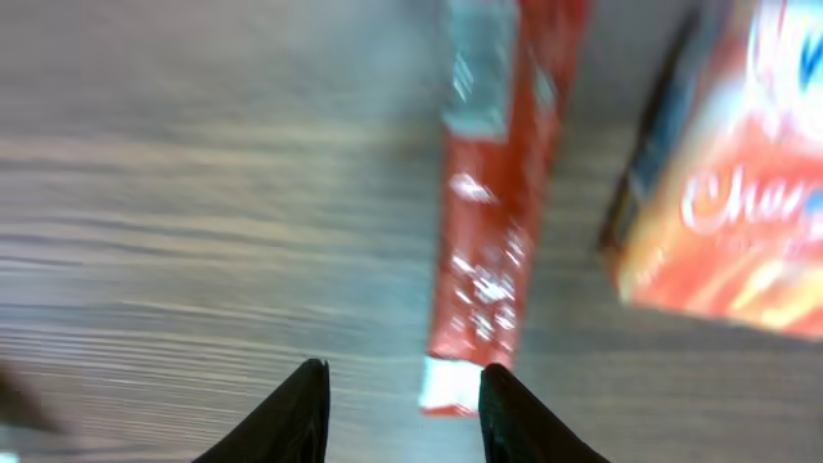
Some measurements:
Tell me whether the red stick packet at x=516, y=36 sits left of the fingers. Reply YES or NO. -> NO
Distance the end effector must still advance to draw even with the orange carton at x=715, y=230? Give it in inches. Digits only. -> 0.6
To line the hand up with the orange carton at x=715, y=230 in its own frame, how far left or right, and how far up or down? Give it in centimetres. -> right 7.1, up 3.1
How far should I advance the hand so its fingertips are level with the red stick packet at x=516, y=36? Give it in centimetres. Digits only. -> 4.1
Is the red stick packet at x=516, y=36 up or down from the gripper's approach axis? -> up
